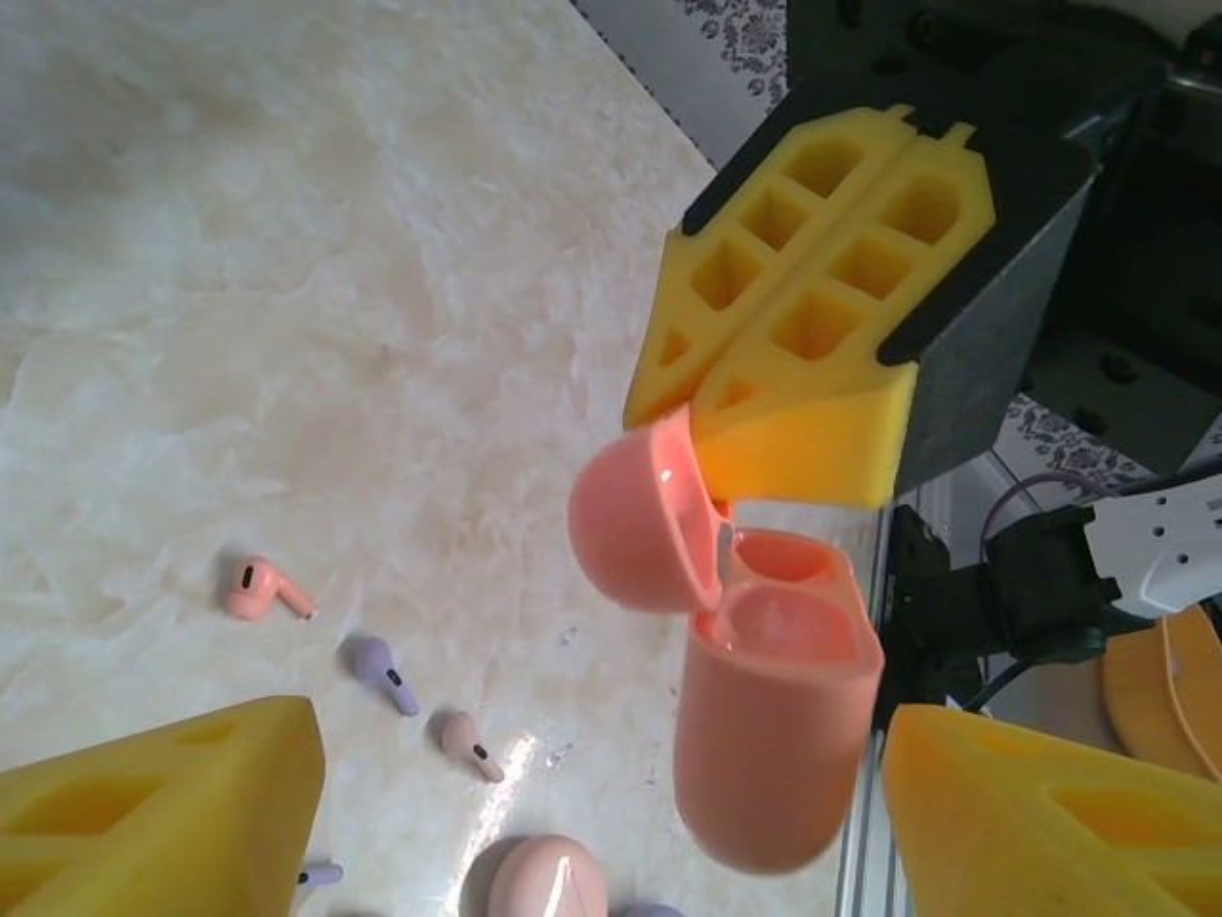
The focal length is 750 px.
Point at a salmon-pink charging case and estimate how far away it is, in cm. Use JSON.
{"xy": [783, 667], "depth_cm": 7.6}
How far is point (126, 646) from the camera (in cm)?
23.7
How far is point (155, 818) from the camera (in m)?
0.06
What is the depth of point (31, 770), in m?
0.07
